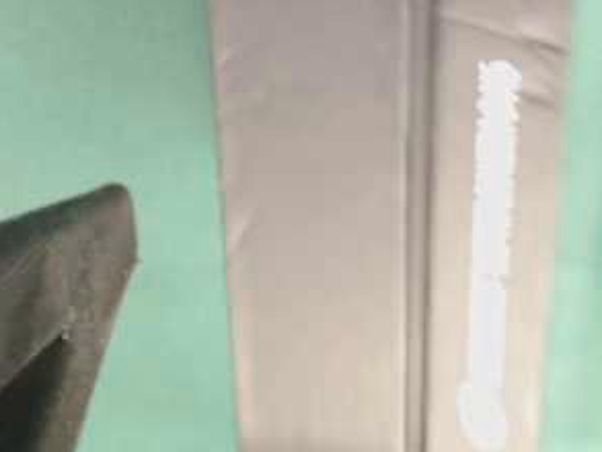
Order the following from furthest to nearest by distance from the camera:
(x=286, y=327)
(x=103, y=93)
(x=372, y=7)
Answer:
1. (x=103, y=93)
2. (x=286, y=327)
3. (x=372, y=7)

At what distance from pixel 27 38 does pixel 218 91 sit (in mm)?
109

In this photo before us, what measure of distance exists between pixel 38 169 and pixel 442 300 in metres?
0.13

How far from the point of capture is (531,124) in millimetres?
201

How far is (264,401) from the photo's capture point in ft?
0.75

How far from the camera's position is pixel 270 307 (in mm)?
220

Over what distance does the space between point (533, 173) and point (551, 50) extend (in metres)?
0.02

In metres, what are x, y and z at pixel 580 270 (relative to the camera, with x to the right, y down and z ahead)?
(0.067, 0.011, 0.317)

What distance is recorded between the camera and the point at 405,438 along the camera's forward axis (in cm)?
23.2

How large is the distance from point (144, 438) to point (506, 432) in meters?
0.15

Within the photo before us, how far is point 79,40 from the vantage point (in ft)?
0.97

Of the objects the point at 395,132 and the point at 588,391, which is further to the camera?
the point at 588,391

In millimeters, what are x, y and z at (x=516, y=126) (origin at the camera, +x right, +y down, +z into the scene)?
(33, -15, 201)

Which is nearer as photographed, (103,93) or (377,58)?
(377,58)

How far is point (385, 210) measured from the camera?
0.21m

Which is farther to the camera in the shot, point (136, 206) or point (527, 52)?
point (136, 206)

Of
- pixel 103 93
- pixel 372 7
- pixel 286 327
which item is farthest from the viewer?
pixel 103 93

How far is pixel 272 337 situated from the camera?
22.3cm

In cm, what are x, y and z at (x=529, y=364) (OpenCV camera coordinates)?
(3.8, 2.3, 22.3)

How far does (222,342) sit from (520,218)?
0.462ft

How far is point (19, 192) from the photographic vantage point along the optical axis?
0.32 metres

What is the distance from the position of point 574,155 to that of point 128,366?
0.12 m

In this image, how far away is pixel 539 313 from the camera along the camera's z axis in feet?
0.72
